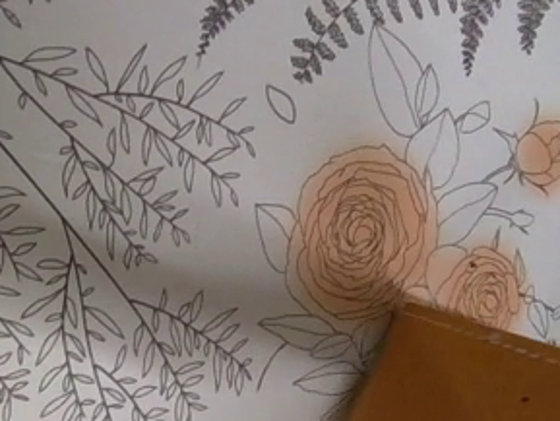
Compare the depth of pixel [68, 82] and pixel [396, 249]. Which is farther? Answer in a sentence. Between pixel [68, 82] and pixel [396, 249], the more distant from the lens is pixel [396, 249].
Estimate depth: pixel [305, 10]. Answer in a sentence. The image puts pixel [305, 10] at a depth of 15.9 centimeters.
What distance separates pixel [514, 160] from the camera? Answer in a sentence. Pixel [514, 160] is at a depth of 19.4 centimeters.
